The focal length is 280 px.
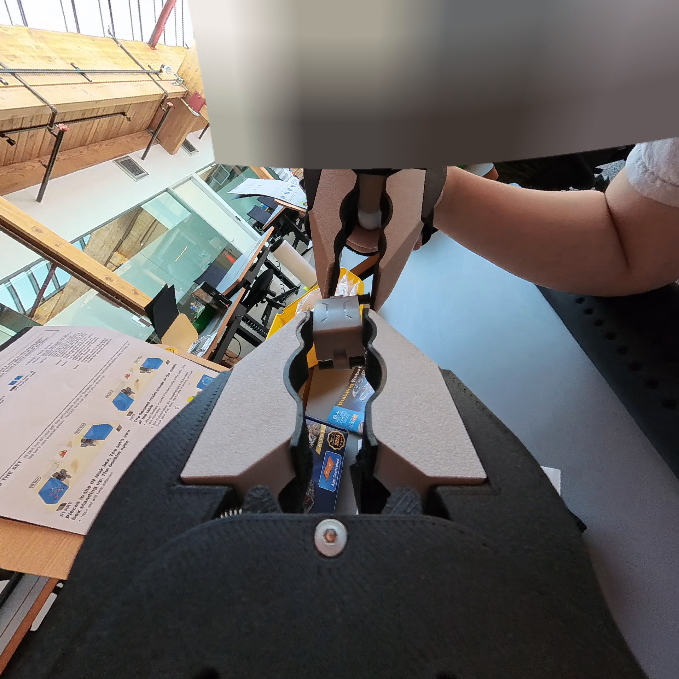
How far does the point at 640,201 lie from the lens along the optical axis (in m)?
0.252

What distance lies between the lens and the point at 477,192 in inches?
11.13

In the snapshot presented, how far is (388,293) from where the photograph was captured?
0.171 m

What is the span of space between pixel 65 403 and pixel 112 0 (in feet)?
23.099

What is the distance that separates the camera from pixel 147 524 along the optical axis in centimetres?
5.6

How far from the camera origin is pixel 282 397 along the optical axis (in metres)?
0.084

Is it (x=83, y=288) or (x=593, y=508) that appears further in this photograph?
(x=83, y=288)

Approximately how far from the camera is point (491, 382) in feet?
1.272

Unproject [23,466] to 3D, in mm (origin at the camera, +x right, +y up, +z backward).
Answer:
(-399, -161, -359)

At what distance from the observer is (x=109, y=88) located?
387.4 centimetres

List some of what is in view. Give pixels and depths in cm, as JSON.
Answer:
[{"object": "grey tabletop", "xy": [477, 330], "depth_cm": 45.7}, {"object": "small grey block", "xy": [336, 330], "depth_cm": 13.6}, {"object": "printed instruction page", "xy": [73, 404], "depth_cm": 42.1}]

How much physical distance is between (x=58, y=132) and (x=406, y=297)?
473.4 cm

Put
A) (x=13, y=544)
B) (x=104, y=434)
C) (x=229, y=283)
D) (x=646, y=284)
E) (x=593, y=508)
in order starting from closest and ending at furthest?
1. (x=593, y=508)
2. (x=646, y=284)
3. (x=13, y=544)
4. (x=104, y=434)
5. (x=229, y=283)

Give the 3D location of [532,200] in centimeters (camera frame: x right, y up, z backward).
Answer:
(19.3, 13.9, -28.5)

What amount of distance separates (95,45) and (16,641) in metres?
6.461

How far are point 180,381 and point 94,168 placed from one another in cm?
622.5

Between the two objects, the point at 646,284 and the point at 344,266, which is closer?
the point at 646,284

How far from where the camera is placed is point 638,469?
0.248 meters
